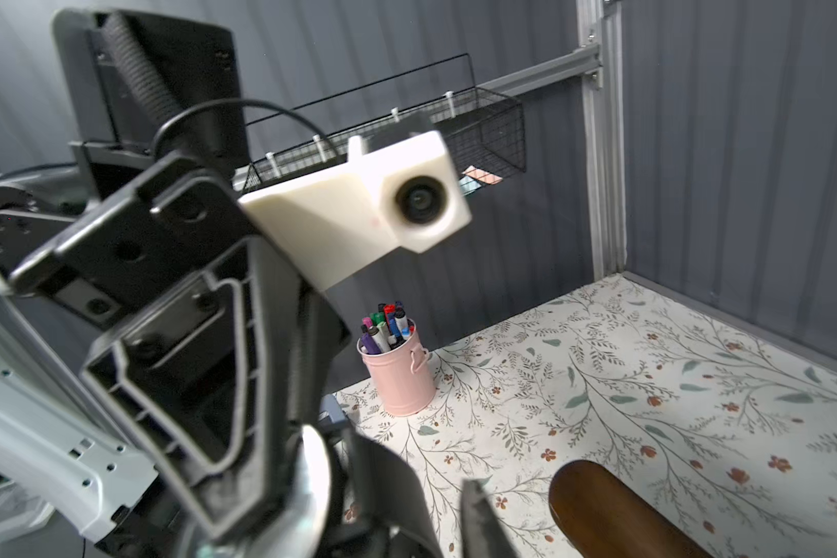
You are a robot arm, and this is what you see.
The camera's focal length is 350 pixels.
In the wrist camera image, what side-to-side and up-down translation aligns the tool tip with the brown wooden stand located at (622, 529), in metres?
right by 0.108m, then down by 0.104m
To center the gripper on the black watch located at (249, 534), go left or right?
left
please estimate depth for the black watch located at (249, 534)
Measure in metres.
0.072m
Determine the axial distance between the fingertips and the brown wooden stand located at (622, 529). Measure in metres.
0.058m
